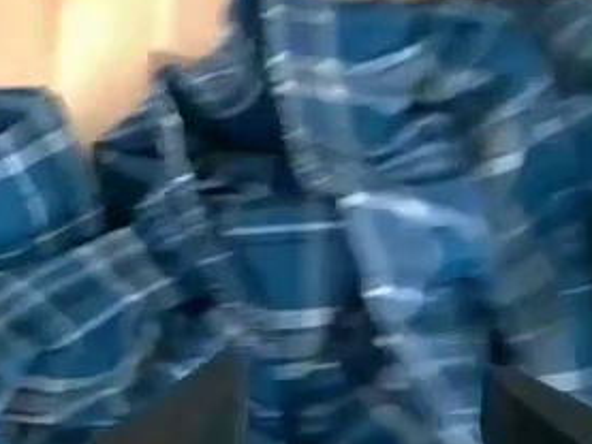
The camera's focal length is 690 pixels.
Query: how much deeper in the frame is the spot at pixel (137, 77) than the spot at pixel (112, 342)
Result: The spot at pixel (137, 77) sits 2.8 in further back.
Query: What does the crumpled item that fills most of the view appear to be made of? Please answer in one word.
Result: Fabric
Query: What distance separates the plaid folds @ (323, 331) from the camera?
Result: Roughly 9.1 in from the viewpoint.
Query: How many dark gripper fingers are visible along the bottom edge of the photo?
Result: Two gripper fingers
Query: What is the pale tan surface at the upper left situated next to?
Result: The pale tan surface is next to the crumpled blue plaid cloth.
